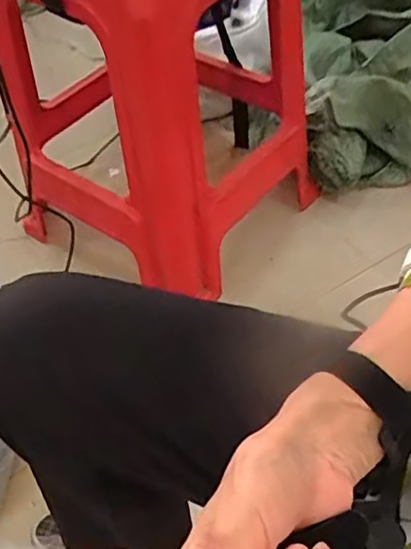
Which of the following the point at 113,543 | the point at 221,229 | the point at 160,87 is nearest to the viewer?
the point at 113,543

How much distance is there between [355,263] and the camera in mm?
1022

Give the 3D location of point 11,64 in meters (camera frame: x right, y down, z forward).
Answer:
(-0.263, -0.277, 0.893)

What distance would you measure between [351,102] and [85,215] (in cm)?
49.7

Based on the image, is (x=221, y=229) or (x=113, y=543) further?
(x=221, y=229)

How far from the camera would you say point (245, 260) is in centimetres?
100.8

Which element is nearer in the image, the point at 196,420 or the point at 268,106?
the point at 196,420

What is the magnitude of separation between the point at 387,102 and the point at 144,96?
1.664 feet

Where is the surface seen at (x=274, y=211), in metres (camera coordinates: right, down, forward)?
(0.123, -0.105, 1.095)

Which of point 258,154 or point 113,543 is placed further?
point 258,154

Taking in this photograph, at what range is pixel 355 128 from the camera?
111.1 cm

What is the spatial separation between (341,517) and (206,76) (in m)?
0.997

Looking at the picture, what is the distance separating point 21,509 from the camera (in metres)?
0.761

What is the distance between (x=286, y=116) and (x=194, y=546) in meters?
0.830

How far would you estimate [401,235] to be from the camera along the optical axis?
1050 millimetres

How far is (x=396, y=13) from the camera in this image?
125.8 centimetres

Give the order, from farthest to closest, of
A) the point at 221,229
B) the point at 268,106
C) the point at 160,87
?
the point at 268,106
the point at 221,229
the point at 160,87

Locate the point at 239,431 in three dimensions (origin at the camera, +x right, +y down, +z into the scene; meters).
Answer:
(0.024, 0.113, 0.416)

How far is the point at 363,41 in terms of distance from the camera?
4.203 feet

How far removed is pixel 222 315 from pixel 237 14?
1.009m

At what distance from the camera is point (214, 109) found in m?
1.263

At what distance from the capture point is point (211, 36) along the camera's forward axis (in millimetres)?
1176

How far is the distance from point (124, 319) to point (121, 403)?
0.186ft
